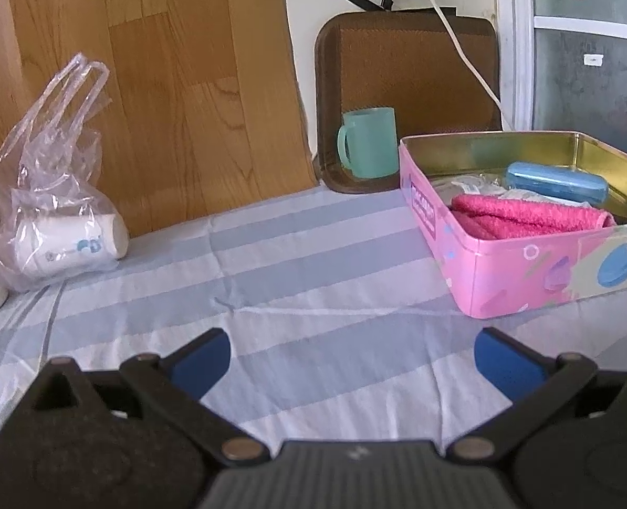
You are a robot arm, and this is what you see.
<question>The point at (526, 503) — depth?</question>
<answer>43 mm</answer>
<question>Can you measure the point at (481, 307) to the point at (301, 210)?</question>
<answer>314 mm</answer>
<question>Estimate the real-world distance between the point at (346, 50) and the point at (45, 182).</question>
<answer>487 mm</answer>
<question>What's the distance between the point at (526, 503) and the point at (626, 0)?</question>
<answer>672 mm</answer>
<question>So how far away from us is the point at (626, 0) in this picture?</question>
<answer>346 mm</answer>
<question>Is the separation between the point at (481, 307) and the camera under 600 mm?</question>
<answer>yes</answer>
